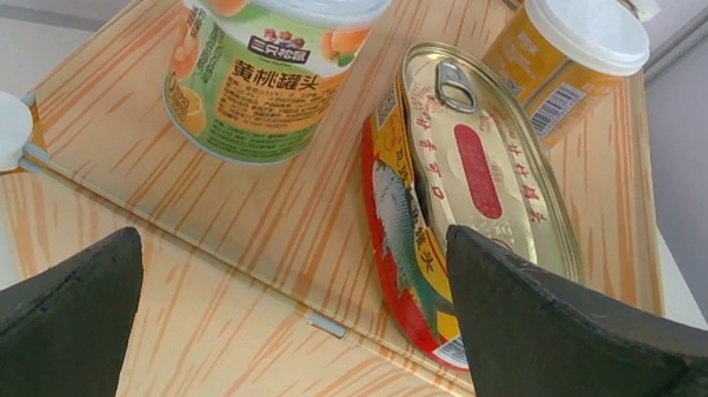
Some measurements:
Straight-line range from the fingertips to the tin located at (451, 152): 4 in.
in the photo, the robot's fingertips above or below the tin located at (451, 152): Below.
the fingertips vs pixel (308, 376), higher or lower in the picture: Higher.
